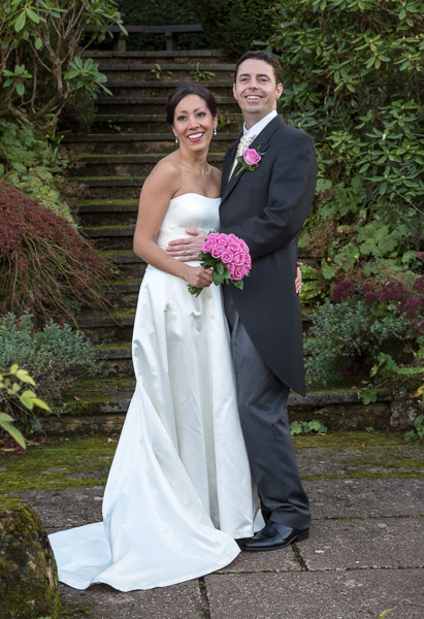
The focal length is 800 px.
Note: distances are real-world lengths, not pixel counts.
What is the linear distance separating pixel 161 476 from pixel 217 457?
0.89 ft

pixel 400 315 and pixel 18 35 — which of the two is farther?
pixel 18 35

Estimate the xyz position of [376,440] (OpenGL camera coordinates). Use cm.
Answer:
(100, -80, -487)

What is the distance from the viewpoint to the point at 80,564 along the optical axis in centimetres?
303

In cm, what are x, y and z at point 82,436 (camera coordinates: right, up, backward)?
(-82, -80, -500)

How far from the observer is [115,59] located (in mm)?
9719

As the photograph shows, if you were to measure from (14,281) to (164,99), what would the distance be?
155 inches

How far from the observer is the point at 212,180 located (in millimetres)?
3510

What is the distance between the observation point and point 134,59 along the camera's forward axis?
9.68 metres

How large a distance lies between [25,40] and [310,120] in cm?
259

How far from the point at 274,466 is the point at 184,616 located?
32.2 inches

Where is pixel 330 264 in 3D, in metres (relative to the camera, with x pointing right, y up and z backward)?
(0.99, 0.37, -6.64)

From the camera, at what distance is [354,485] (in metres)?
3.94

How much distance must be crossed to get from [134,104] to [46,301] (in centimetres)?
381

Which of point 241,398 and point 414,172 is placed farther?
point 414,172

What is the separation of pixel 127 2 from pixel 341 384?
29.6 ft

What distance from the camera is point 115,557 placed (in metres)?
3.00

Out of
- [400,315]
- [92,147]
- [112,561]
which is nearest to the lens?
[112,561]

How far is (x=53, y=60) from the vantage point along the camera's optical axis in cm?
700

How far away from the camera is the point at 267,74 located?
3.28 meters

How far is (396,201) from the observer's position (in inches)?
253

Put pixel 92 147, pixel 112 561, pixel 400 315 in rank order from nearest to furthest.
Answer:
pixel 112 561
pixel 400 315
pixel 92 147

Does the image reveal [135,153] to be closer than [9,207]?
No
